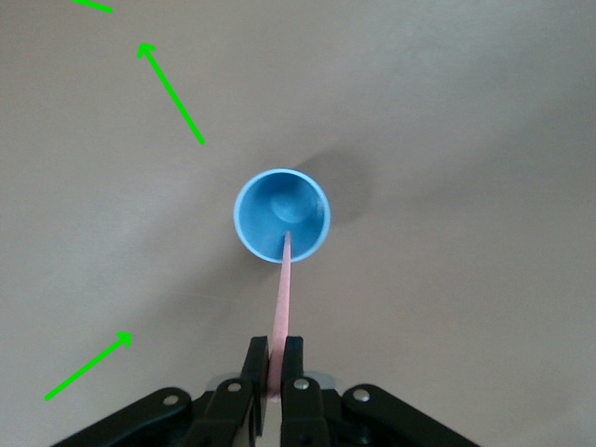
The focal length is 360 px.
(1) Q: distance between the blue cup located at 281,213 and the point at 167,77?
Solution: They're about 19.1 centimetres apart.
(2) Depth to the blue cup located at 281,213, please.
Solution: 39.0 centimetres from the camera.
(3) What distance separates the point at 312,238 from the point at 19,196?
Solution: About 36.7 centimetres.
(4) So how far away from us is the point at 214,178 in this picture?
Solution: It's about 40.4 centimetres away.
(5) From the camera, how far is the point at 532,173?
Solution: It's about 37.6 centimetres away.
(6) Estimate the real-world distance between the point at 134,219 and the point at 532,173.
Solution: approx 44.4 centimetres
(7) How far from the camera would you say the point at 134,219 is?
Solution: About 42.2 centimetres.
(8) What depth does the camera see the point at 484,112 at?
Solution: Depth: 36.7 centimetres.
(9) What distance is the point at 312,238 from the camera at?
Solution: The depth is 31.5 centimetres.
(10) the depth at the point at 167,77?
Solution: About 38.5 centimetres.
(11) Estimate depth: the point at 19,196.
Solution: It's roughly 42.7 centimetres from the lens.
